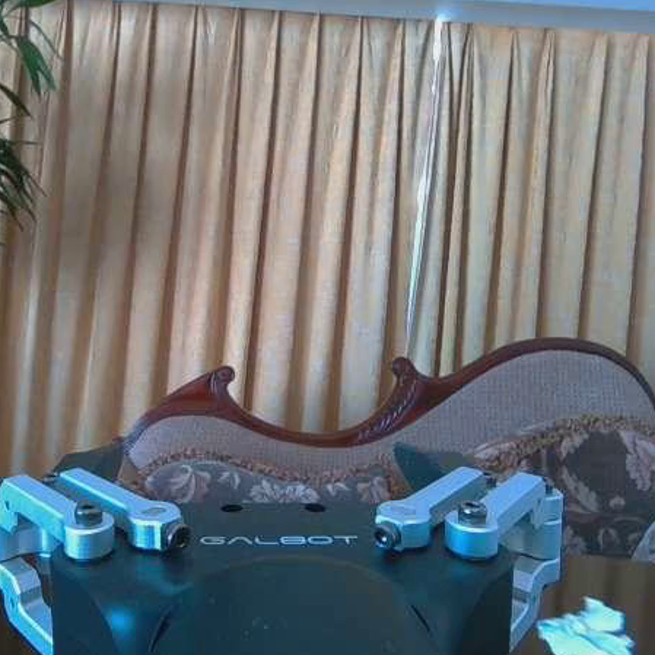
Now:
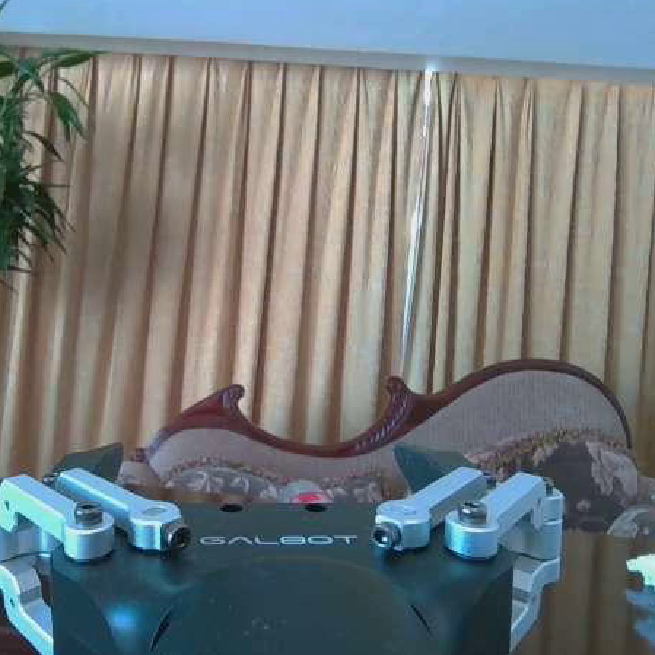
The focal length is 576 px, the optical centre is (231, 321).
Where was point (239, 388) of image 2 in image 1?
[229, 371]
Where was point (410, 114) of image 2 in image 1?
[418, 69]
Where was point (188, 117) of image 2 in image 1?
[174, 72]
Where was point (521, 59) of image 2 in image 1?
[544, 4]
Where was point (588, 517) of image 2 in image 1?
[623, 516]
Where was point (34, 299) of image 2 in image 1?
[5, 274]
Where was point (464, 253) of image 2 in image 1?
[476, 222]
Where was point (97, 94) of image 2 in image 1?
[72, 45]
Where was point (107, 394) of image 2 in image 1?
[86, 377]
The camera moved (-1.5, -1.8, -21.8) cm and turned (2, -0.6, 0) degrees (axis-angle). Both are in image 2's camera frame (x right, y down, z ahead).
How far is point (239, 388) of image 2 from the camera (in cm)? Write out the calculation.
In image 1: (229, 371)
Lens distortion: small
Without the rotation = (229, 371) rotated by (-2, 0.6, 0) degrees = (235, 391)
Disparity in x = 235 − 239 = -4 px, too small to triangulate
Estimated depth ≈ 204.3 cm
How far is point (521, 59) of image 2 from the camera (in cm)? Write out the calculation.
In image 1: (544, 4)
Lens distortion: small
Without the rotation = (544, 4) rotated by (-2, 0.6, 0) degrees = (546, 28)
Disparity in y = 28 − 59 = -31 px
Pixels from centre = 28 − 321 = -293 px
Depth = (focal length × move down − pixels from centre × move ahead) ÷ disparity = (576 × (-1.8) − (-293) × (-21.8)) ÷ (-31) = (-1036.8 − 6387.4) ÷ (-31) = -7424.2 ÷ (-31) = 239.5 cm
